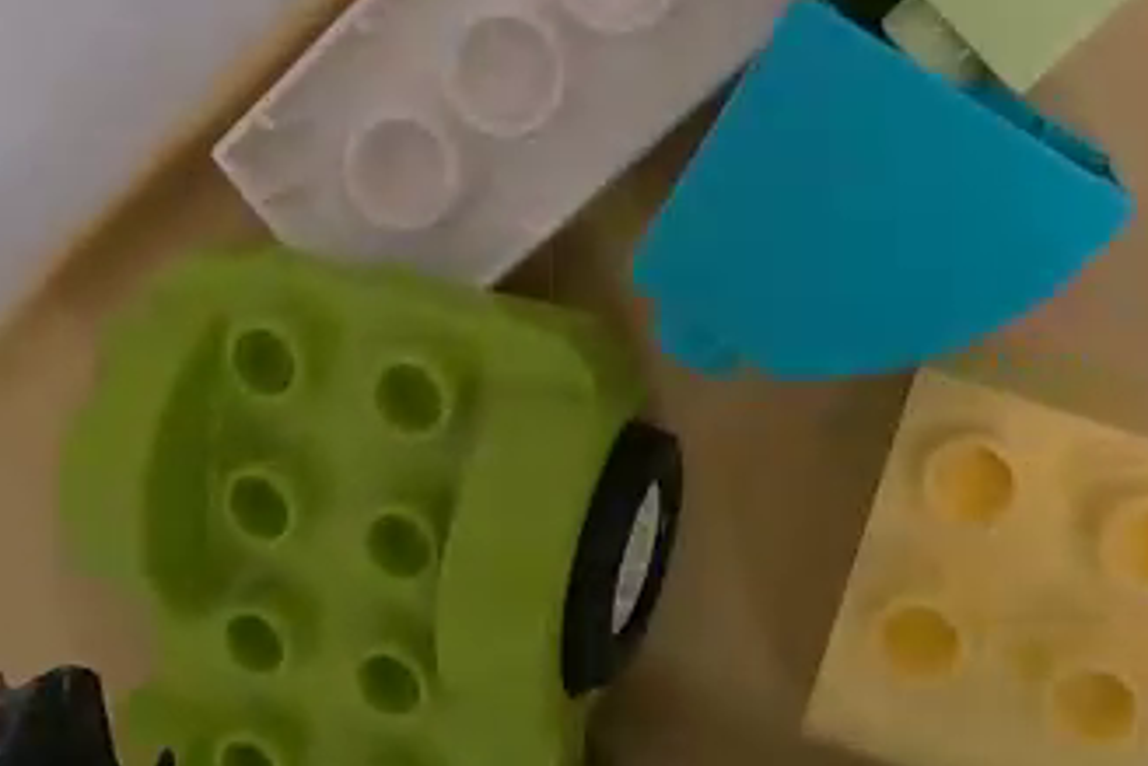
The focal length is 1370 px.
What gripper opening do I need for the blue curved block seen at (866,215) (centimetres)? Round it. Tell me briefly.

The estimated width of the blue curved block seen at (866,215) is 3 cm.

